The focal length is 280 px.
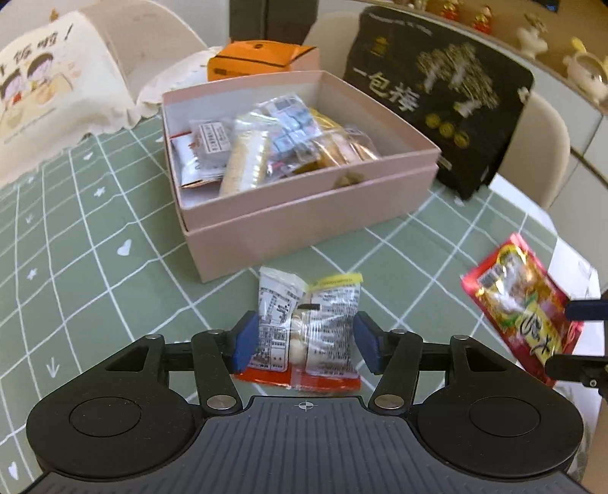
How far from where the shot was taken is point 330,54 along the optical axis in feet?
3.222

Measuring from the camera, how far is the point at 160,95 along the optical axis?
352 millimetres

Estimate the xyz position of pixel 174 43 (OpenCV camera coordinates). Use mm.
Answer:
(-301, -474, 468)

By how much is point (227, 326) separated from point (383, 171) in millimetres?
145

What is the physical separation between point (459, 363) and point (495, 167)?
0.946 feet

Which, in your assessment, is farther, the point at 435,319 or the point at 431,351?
the point at 435,319

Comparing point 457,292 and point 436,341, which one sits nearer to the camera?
point 436,341

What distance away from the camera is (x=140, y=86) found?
1.087 ft

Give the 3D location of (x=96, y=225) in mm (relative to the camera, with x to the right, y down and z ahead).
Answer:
(-188, -22, 204)

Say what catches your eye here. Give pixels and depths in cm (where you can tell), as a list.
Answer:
- open pink box [288,224]: 18.0 cm
- clear snack packet [309,327]
- orange box [255,59]: 32.4 cm
- tall black snack bag [437,95]: 24.5 cm

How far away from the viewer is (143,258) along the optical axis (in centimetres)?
18.9

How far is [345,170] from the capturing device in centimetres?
17.0

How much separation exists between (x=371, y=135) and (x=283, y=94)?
0.381 ft

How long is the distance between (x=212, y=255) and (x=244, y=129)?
12.8cm

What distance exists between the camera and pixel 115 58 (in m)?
0.279

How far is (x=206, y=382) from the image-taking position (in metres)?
0.067

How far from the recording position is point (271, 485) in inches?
1.44
